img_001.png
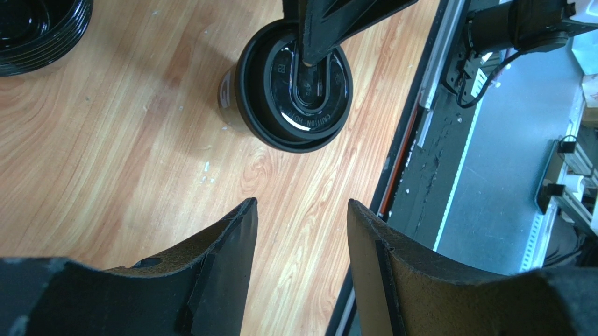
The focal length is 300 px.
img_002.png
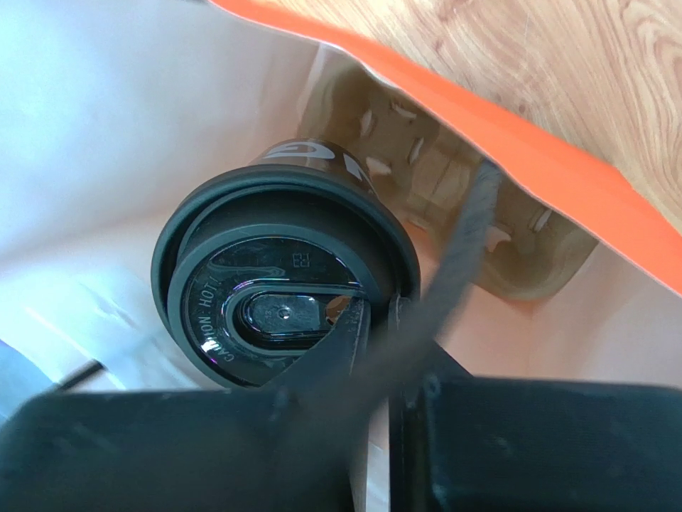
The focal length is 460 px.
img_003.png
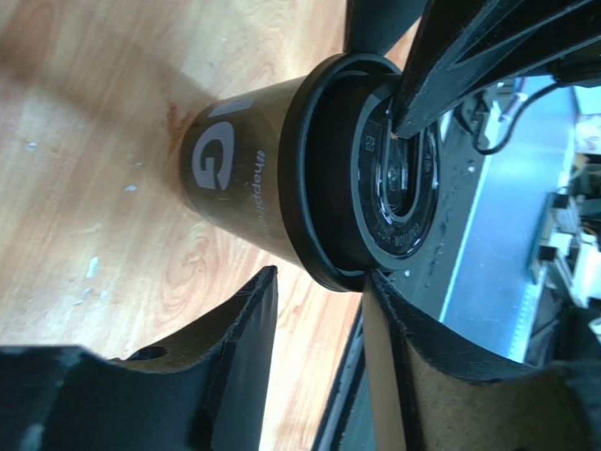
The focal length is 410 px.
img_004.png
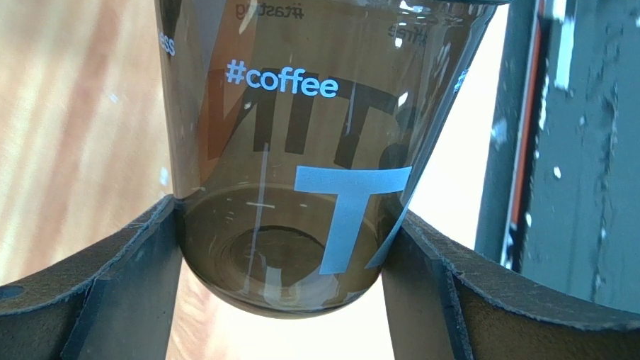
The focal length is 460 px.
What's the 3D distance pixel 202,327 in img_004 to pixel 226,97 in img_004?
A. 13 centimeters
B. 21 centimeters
B. 21 centimeters
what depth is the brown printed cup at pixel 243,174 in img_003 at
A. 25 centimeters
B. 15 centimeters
B. 15 centimeters
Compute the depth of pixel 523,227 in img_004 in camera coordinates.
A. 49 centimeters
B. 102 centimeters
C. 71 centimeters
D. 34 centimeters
D. 34 centimeters
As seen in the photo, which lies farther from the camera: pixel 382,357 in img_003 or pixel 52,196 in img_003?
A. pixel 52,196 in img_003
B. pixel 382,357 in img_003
A. pixel 52,196 in img_003
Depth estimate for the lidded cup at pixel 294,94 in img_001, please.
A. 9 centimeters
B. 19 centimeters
B. 19 centimeters
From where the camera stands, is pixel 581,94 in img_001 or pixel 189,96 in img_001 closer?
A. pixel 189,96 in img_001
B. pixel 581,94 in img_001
A. pixel 189,96 in img_001
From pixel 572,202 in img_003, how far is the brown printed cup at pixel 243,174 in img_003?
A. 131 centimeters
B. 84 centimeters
B. 84 centimeters
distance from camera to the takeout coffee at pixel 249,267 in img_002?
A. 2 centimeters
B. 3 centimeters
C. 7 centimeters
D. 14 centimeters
D. 14 centimeters
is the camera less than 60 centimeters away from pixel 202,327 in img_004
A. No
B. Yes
B. Yes
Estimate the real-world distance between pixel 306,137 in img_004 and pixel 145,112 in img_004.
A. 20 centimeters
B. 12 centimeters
A. 20 centimeters
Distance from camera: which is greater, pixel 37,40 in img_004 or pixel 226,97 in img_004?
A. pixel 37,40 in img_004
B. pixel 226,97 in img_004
A. pixel 37,40 in img_004
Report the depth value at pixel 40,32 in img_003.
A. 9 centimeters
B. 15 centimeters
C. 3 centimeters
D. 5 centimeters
B. 15 centimeters
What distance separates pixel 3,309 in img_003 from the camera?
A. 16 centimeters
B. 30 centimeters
A. 16 centimeters
